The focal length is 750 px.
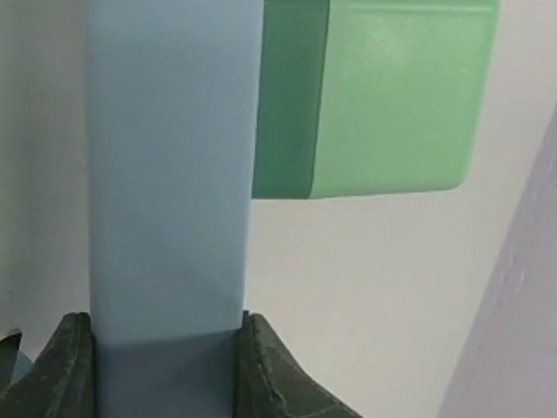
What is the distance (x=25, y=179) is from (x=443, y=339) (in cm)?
39.0

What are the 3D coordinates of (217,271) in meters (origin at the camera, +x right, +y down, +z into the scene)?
(-0.010, 0.010, 0.124)

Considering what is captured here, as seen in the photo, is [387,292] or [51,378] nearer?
[51,378]

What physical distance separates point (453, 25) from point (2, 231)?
9.8 centimetres

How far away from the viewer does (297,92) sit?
13.5 centimetres

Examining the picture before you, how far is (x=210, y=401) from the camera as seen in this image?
5.19 inches

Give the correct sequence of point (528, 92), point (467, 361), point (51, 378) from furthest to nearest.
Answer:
point (467, 361), point (528, 92), point (51, 378)

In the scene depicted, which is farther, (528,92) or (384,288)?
(528,92)

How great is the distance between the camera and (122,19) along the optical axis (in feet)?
0.349

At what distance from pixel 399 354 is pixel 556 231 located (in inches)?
7.28

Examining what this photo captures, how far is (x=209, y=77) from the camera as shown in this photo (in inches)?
4.42

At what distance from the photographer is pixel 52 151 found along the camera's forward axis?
0.521ft

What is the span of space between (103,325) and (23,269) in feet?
0.161

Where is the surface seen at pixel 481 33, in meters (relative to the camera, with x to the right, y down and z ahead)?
(0.037, -0.032, 0.146)

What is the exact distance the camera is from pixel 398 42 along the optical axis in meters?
0.138

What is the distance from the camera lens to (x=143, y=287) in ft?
0.397

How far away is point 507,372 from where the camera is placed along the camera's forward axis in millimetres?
569

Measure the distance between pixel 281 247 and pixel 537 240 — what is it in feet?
1.128

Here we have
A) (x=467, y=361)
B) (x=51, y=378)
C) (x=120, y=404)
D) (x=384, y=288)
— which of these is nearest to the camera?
(x=51, y=378)

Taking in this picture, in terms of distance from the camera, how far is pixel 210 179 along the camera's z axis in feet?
0.386

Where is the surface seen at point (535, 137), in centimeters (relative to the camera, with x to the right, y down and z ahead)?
(16.5, -4.6, 51.8)

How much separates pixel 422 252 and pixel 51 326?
25.9cm
